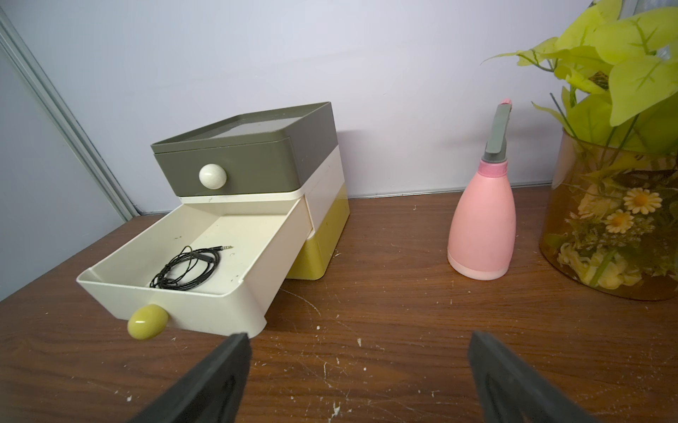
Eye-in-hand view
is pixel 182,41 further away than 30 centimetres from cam Yes
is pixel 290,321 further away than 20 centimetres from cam Yes
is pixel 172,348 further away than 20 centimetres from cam Yes
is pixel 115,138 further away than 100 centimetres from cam No
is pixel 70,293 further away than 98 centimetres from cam No
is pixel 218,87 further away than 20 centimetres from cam Yes
